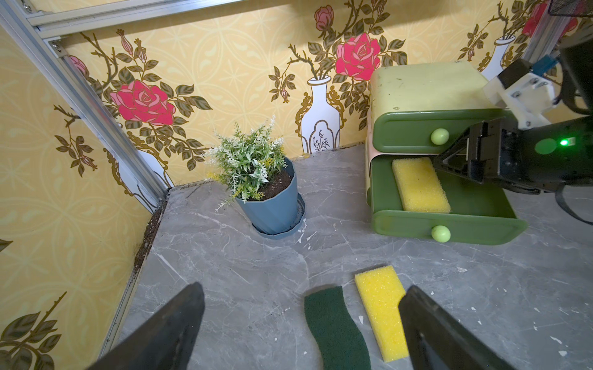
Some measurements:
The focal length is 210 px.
Of the pale green knob seen at (441,234) and the yellow sponge seen at (380,287), the object located farther from the end-effector's fingertips is the yellow sponge.
If the yellow sponge seen at (380,287) were picked up and set down at the green drawer seen at (480,221), it would have traveled across the image to the right.
For the green drawer seen at (480,221) versus the yellow sponge seen at (380,287) in the camera frame, the vertical direction is up.
